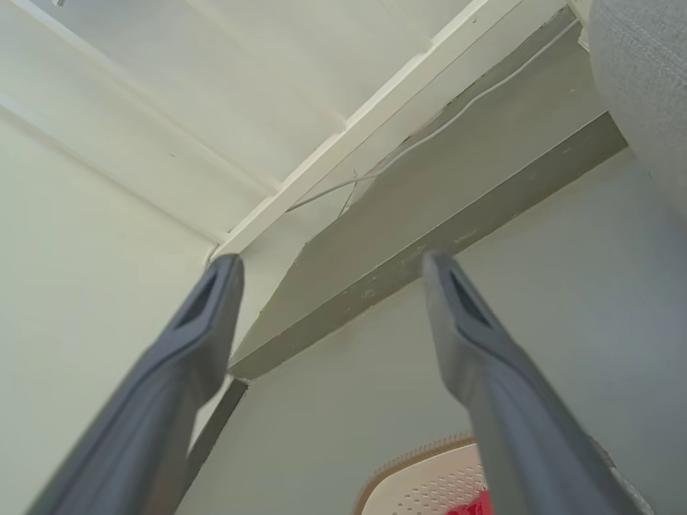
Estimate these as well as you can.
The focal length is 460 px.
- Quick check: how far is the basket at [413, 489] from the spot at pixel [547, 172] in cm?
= 45.8
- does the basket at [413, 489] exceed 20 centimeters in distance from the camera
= yes
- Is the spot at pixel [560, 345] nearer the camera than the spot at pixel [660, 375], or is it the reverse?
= spot at pixel [660, 375]
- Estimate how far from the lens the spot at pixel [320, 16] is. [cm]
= 82.6
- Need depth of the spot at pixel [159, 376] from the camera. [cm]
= 7.4
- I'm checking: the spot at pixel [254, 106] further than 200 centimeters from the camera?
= no
